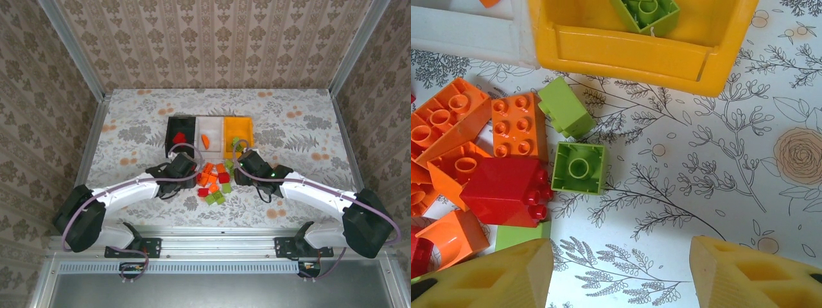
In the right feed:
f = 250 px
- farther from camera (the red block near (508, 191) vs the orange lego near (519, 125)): the orange lego
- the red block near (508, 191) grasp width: 2 inches
